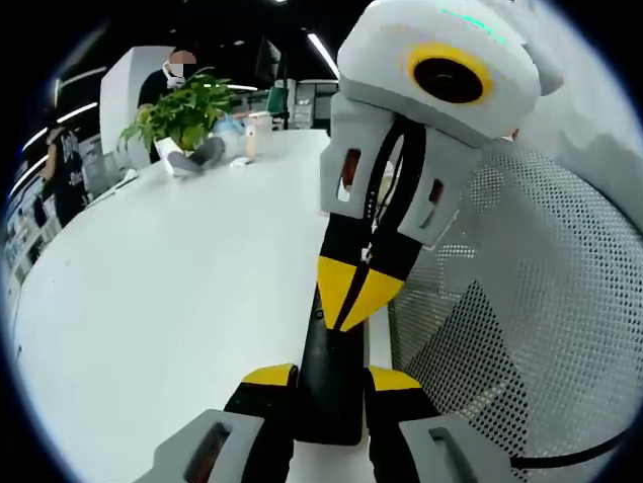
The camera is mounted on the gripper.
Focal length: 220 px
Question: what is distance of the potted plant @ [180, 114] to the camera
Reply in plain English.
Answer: By my estimate, the potted plant @ [180, 114] is 16.4 inches from the camera.

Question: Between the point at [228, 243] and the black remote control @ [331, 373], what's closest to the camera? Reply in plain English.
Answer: The nearer to the camera, of the point at [228, 243] and the black remote control @ [331, 373], is the black remote control @ [331, 373].

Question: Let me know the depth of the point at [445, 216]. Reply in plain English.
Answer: The distance from the camera to the point at [445, 216] is 3.6 inches.

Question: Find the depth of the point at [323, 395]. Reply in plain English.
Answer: The distance between the lens and the point at [323, 395] is 3.4 inches.

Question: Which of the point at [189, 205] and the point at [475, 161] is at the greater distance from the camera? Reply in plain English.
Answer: Between the point at [189, 205] and the point at [475, 161], the object deeper in the scene is the point at [189, 205].

